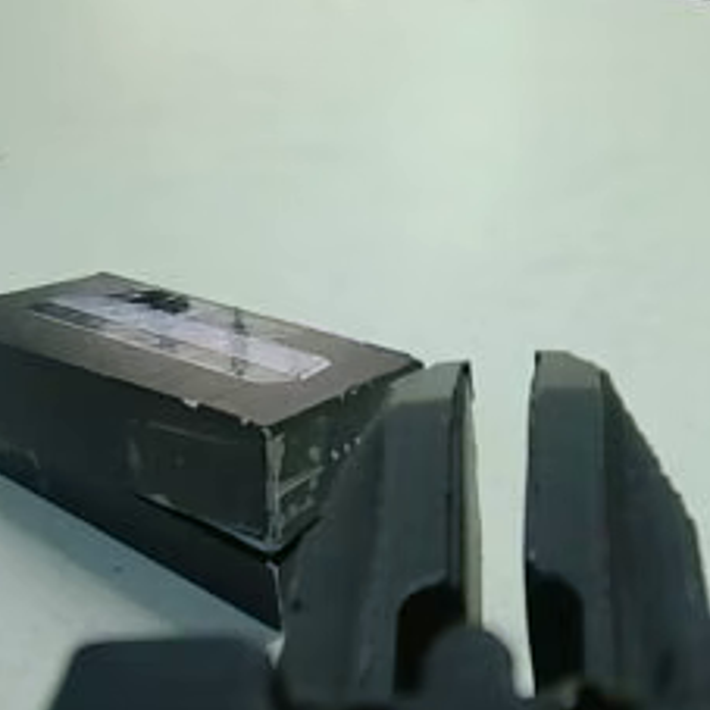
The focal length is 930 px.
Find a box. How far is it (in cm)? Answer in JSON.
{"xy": [192, 423], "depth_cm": 19.1}
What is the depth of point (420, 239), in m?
0.35
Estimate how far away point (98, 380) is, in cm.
20.0
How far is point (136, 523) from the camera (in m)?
0.21
